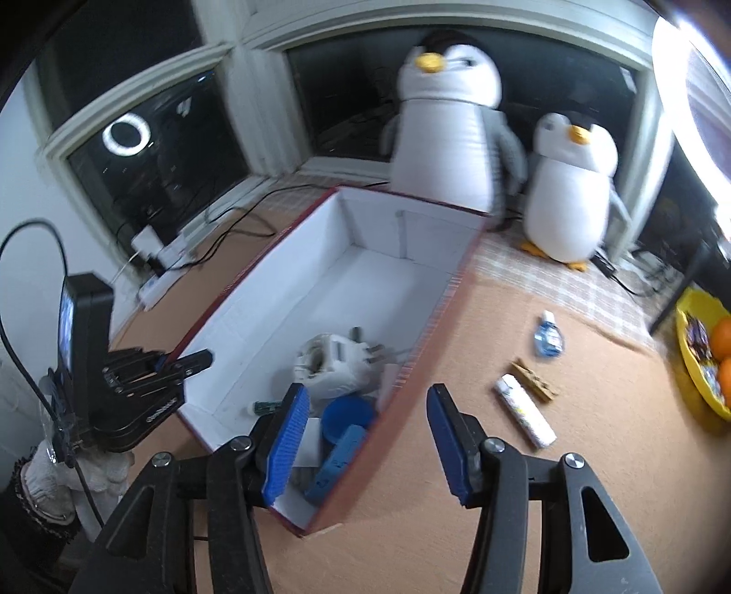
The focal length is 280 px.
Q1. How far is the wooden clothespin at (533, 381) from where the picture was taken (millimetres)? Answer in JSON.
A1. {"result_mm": 239}

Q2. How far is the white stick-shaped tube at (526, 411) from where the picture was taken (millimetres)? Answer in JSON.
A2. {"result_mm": 225}

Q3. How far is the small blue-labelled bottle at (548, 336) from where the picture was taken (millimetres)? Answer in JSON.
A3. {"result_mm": 257}

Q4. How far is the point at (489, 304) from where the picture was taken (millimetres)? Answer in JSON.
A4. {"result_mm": 313}

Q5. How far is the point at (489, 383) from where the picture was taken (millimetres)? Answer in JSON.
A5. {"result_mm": 259}

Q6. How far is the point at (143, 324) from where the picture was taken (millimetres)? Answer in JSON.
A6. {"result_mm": 389}

